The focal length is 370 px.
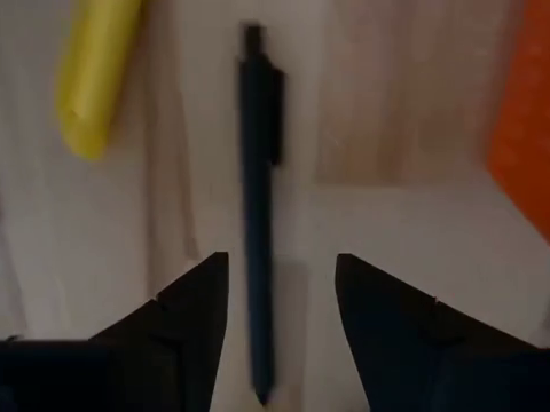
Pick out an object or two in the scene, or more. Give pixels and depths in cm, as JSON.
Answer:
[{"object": "yellow stick", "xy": [97, 74], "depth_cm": 10.4}, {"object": "dark pen", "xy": [256, 172], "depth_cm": 12.3}]

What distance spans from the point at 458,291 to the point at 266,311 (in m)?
0.07

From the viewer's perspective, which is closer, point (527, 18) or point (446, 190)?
point (527, 18)

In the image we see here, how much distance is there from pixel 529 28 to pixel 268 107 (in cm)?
7.6

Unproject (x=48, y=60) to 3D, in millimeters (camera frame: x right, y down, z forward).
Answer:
(-70, -45, 110)

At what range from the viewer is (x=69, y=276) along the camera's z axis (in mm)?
137

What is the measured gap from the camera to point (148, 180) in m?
0.12

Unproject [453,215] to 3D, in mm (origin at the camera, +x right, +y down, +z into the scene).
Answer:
(62, 3, 133)

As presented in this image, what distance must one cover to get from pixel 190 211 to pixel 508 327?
5.24 inches

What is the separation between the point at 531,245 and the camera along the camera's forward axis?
0.14 metres

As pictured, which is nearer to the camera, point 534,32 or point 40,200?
point 534,32

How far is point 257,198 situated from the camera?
0.13 meters

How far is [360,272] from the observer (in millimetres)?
91

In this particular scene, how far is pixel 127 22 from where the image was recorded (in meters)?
0.10

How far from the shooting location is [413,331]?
0.07 m

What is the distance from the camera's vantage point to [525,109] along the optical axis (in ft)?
0.34

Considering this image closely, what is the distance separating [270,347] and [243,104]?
0.315 ft
